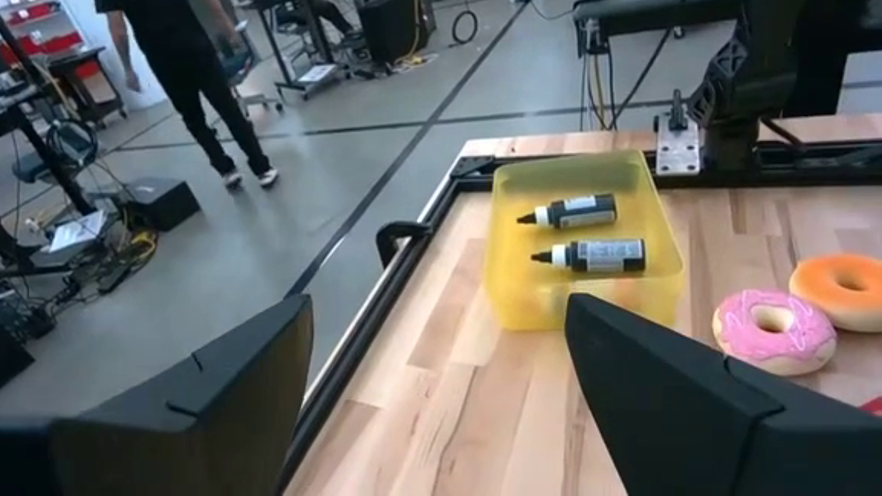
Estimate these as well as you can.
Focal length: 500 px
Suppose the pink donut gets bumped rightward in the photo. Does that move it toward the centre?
no
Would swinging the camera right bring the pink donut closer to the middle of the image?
yes
